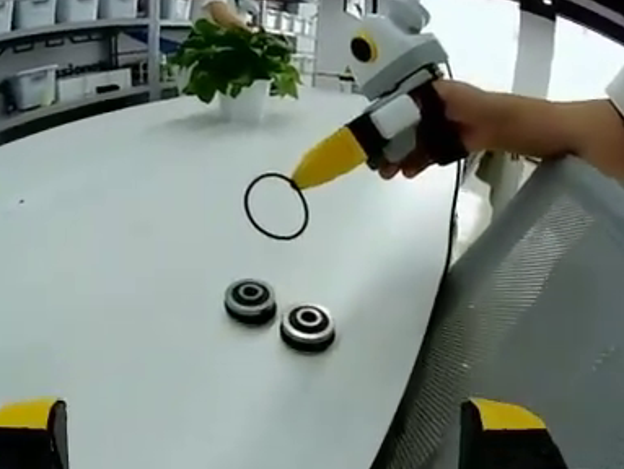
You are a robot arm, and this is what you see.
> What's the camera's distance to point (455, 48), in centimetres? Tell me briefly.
In camera coordinates, point (455, 48) has a depth of 474.9 centimetres.
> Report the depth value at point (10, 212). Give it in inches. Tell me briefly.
The distance between the lens and point (10, 212) is 15.4 inches.
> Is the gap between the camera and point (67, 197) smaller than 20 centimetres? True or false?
false
